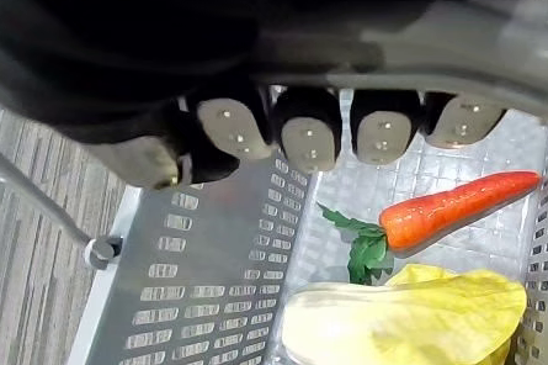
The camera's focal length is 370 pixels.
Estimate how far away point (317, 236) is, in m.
0.345
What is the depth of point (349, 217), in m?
0.347
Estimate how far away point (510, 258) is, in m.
0.290
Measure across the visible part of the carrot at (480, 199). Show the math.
Actual span ≈ 12.1 cm
Opposite edges: (385, 231), (538, 180)
Span in pixels = √((538 - 385)² + (231 - 180)²) = 161 px
